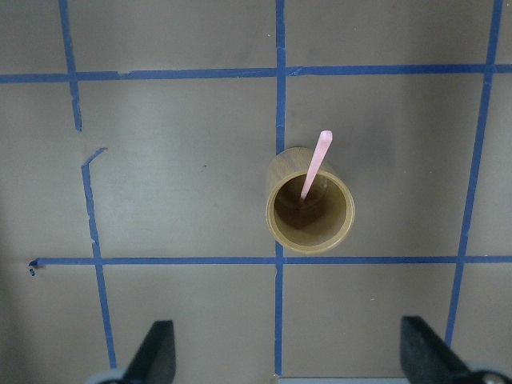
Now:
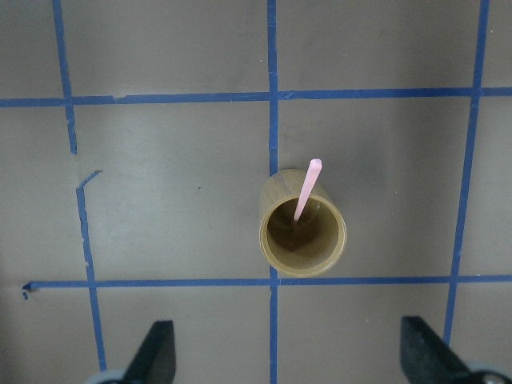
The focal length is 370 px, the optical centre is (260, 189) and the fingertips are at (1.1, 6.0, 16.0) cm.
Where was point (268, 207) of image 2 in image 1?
[275, 184]
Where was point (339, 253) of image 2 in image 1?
[346, 230]
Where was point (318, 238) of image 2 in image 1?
[324, 216]
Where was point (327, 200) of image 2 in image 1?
[335, 176]
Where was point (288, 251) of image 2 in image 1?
[295, 229]
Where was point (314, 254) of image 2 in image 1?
[320, 231]
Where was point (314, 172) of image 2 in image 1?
[324, 144]
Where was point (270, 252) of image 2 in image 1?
[276, 229]
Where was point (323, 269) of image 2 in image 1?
[330, 246]
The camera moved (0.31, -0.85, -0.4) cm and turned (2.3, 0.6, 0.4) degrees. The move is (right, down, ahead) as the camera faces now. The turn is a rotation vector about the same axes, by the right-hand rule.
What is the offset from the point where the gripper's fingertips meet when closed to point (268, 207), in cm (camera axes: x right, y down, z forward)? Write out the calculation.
Match in image 1: (275, 184)
Lens distortion: small
Without the rotation = (275, 184) rotated by (-2.3, -0.6, -0.4) degrees = (271, 199)
Shift in y = 199 - 207 = -8 px, too small to triangulate
Depth ≈ 34.6 cm
Right of the camera = (x - centre x) · depth / focal length = (268 - 260) · 34.6 / 370 = 0.7 cm
Down from the camera = (y - centre y) · depth / focal length = (207 - 189) · 34.6 / 370 = 1.7 cm
From the fingertips = (right, down, depth) - fingertips = (0.7, 1.7, 34.6) - (1.1, 6.0, 16.0) = (-0.4, -4.3, 18.6) cm
Would the fingertips close on that exact spot? no
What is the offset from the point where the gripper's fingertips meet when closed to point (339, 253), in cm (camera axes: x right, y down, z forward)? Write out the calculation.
Match in image 1: (346, 230)
Lens distortion: small
Without the rotation = (346, 230) rotated by (-2.3, -0.6, -0.4) degrees = (343, 244)
Shift in y = 244 - 253 = -9 px, too small to triangulate
Depth ≈ 34.7 cm
Right of the camera = (x - centre x) · depth / focal length = (339 - 260) · 34.7 / 370 = 7.4 cm
Down from the camera = (y - centre y) · depth / focal length = (253 - 189) · 34.7 / 370 = 6.0 cm
From the fingertips = (right, down, depth) - fingertips = (7.4, 6.0, 34.7) - (1.1, 6.0, 16.0) = (6.3, 0.0, 18.7) cm
Would the fingertips close on that exact spot? no
